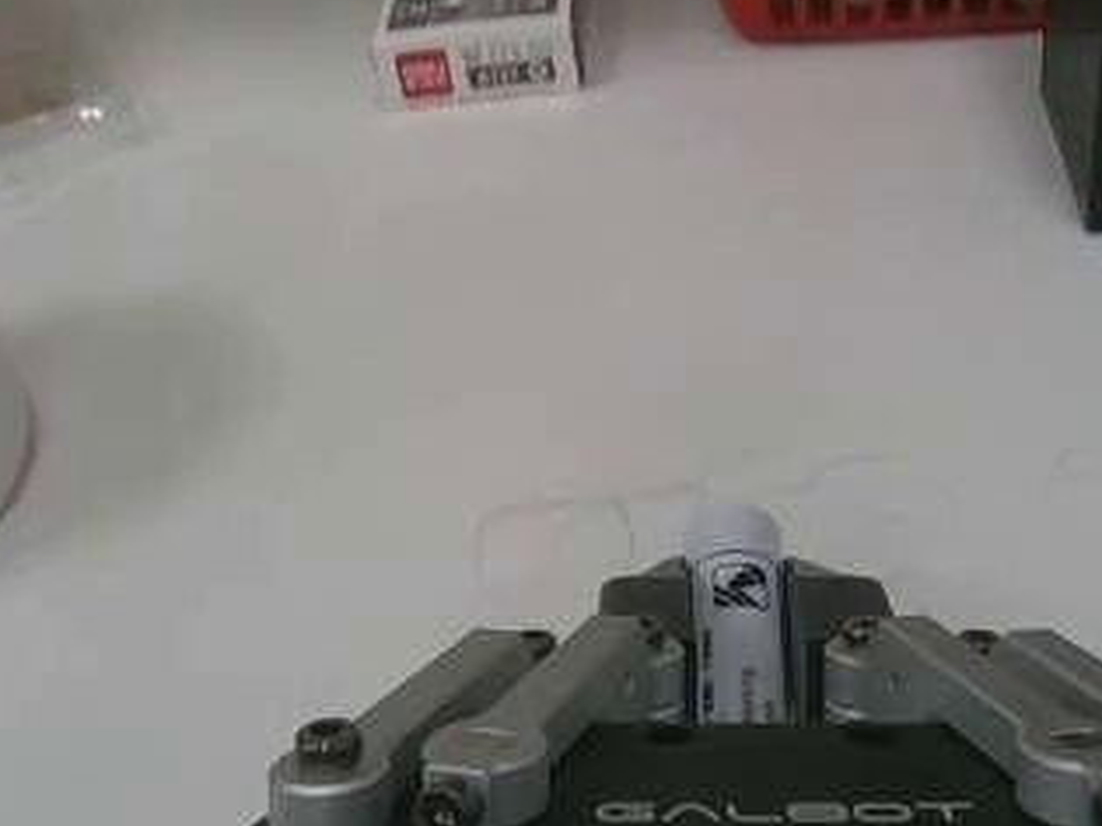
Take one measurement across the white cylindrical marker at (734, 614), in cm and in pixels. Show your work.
Real size ≈ 1.3 cm
Opposite edges: (693, 616), (780, 612)
Size in pixels = √((780 − 693)² + (616 − 612)²) = 87 px
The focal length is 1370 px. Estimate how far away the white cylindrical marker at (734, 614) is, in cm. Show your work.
Distance = focal length × real size ÷ size in pixels = 1370 × 1.3 ÷ 87 = 20.5 cm
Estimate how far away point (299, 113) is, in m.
0.402
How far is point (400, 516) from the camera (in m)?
0.259
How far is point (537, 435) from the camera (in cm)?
27.4
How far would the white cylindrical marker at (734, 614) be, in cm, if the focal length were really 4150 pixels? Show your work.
Distance = focal length × real size ÷ size in pixels = 4150 × 1.3 ÷ 87 = 62.0 cm
